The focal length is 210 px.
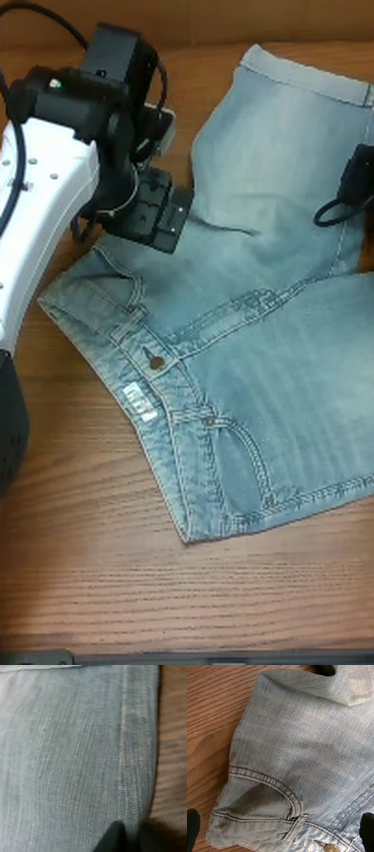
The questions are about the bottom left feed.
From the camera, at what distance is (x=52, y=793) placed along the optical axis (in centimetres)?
12.3

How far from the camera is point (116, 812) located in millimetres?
104

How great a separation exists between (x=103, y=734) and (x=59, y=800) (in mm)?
44

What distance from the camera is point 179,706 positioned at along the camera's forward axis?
0.338ft

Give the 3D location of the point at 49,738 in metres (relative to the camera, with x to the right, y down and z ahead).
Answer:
(-0.026, -0.012, 0.132)

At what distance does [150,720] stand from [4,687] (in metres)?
0.116

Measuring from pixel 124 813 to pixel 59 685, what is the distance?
0.091 metres

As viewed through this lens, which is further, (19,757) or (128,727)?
(19,757)

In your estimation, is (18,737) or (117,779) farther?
(18,737)

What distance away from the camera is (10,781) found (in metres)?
0.139

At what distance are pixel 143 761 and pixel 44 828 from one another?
0.067 m

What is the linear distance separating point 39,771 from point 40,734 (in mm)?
24

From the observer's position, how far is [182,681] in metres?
0.105

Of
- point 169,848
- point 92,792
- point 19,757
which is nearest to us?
point 169,848

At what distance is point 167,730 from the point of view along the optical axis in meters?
0.104

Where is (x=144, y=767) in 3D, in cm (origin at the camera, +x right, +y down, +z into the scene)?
(2.6, 0.5, 10.2)

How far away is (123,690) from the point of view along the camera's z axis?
0.117 m

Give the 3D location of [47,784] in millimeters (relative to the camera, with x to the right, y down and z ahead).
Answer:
(-26, 15, 125)

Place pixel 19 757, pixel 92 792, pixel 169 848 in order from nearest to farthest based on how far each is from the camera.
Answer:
pixel 169 848, pixel 92 792, pixel 19 757

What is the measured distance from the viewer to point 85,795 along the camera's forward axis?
0.115m

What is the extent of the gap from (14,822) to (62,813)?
3.2 centimetres

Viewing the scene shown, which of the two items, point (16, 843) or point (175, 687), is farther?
point (16, 843)

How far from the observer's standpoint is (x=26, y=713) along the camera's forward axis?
0.479 ft
